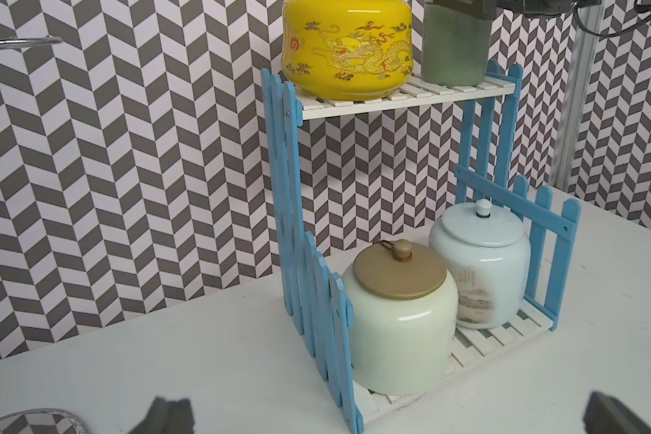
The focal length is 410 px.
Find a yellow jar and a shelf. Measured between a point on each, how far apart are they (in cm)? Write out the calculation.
Yellow jar: at (345, 36), depth ≈ 36.3 cm
Shelf: at (407, 97), depth ≈ 43.3 cm
Difference across the image ≈ 7.2 cm
Depth difference = 43.3 − 36.3 = 7.0 cm
Distance = √(difference across the image² + depth difference²) = √(7.2² + 7.0²) = 10.0 cm
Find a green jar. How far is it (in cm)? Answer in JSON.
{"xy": [455, 43], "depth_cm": 46.6}
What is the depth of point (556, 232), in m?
0.492
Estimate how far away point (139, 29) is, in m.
0.459
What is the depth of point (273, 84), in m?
0.411
